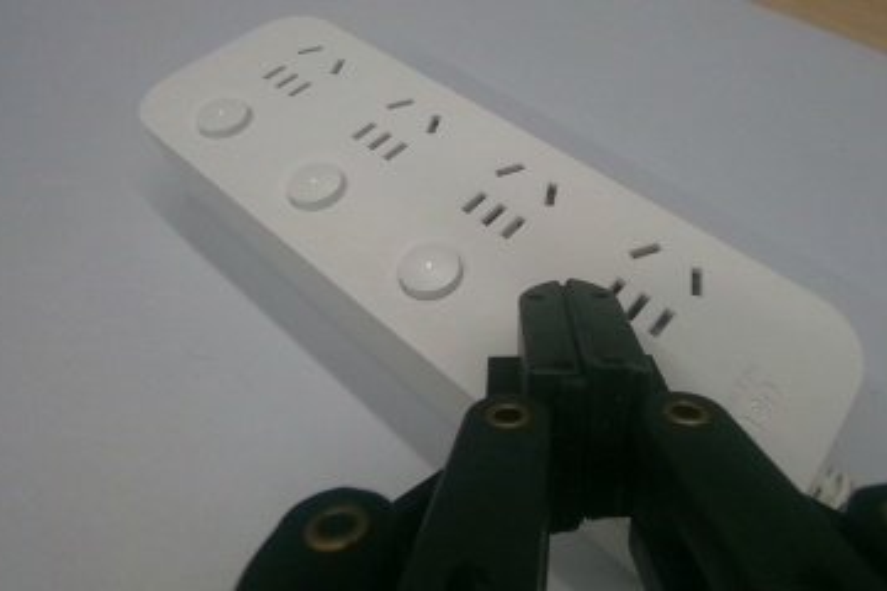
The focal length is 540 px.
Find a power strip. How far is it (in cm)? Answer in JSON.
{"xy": [412, 208], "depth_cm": 13.4}
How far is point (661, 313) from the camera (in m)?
0.115
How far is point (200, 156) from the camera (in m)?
0.145
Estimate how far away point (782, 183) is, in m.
0.179
